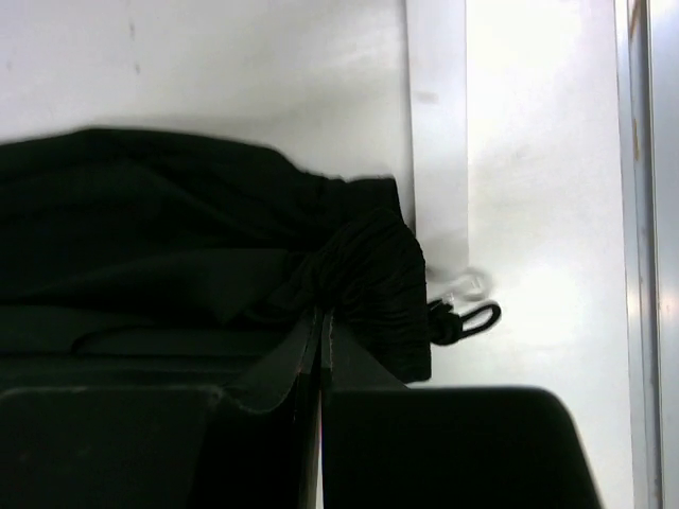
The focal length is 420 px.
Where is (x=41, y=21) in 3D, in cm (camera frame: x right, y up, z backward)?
(-19.0, 14.9, -26.3)

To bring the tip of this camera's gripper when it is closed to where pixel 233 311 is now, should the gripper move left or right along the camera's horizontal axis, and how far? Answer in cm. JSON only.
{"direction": "left", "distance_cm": 5.5}

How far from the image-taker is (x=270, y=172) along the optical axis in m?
0.25

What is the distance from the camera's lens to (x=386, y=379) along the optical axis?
0.08 metres

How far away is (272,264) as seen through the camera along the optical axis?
0.772ft

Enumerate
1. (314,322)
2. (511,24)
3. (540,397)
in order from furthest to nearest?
1. (511,24)
2. (314,322)
3. (540,397)

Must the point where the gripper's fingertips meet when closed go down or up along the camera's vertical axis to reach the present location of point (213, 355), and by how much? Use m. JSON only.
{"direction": "down", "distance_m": 0.036}

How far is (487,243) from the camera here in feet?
0.83

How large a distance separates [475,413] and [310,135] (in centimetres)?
23.9

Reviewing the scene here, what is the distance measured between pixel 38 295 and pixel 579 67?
1.100 ft

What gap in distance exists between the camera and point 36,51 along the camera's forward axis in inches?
10.59

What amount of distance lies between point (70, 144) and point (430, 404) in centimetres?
30.6

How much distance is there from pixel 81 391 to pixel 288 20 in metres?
0.25

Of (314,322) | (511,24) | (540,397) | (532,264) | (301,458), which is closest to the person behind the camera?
(540,397)

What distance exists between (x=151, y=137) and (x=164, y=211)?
5.0 cm

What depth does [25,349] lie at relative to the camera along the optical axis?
0.25 metres

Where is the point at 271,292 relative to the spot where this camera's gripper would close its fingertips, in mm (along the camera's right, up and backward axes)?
(-34, 0, -82)

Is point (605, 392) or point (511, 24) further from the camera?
point (605, 392)

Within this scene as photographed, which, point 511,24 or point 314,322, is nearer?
point 314,322

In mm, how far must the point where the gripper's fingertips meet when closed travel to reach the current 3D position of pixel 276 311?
87

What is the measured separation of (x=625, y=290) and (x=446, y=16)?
0.19 metres

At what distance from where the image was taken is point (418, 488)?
0.096ft

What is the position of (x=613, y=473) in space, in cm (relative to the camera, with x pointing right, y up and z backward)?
(18.8, -14.9, -28.6)

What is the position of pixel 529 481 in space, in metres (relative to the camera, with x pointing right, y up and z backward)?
(0.013, -0.016, -0.029)

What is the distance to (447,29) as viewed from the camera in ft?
0.70

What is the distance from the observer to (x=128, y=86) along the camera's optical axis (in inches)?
10.43

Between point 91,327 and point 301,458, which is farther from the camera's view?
point 91,327
